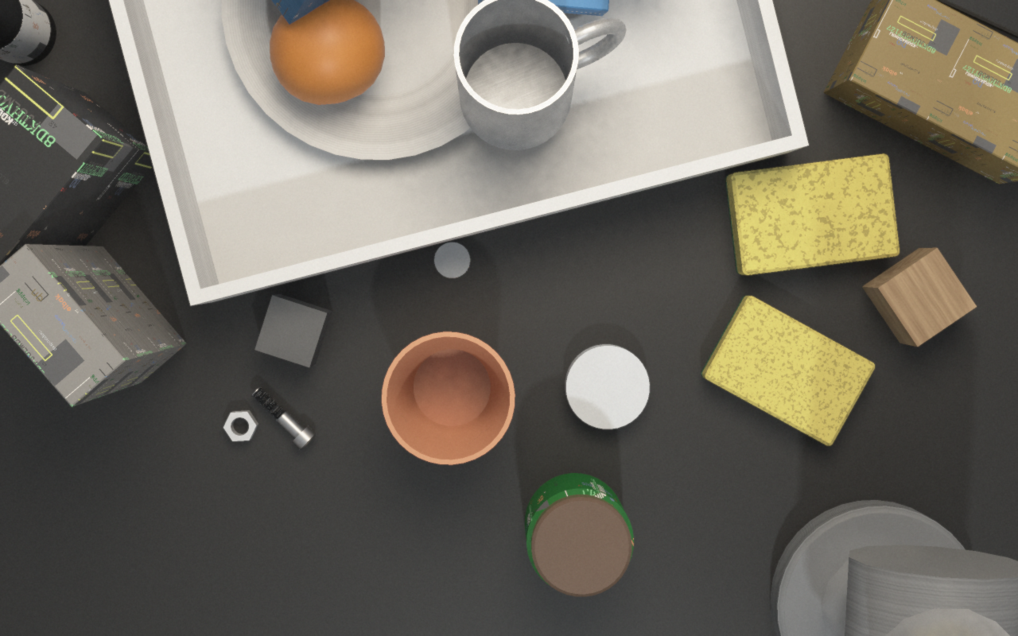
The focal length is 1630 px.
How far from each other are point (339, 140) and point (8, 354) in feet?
0.88

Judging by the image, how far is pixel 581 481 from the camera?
105.5 centimetres

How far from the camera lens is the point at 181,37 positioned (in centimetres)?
108.5

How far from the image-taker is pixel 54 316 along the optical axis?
913mm

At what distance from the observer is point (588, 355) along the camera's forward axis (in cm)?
107.9

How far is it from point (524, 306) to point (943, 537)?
1.035 feet

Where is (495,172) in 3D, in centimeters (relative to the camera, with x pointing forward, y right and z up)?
(109.0, -0.9, 9.7)

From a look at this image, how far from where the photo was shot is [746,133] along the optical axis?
3.578ft

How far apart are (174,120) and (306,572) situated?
1.037 ft

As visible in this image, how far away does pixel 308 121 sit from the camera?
1.07m

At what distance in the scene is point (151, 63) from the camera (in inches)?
41.45

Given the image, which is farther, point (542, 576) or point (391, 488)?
point (391, 488)

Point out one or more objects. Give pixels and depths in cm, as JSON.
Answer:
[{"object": "coin", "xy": [452, 260], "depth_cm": 109.3}, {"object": "nut", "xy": [234, 432], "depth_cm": 109.0}]

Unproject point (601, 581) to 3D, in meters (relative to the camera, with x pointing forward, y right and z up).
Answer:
(1.004, 0.057, -0.163)

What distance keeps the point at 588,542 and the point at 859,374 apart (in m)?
0.22

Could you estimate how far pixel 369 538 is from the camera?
1102mm

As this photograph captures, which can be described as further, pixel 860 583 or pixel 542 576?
pixel 542 576
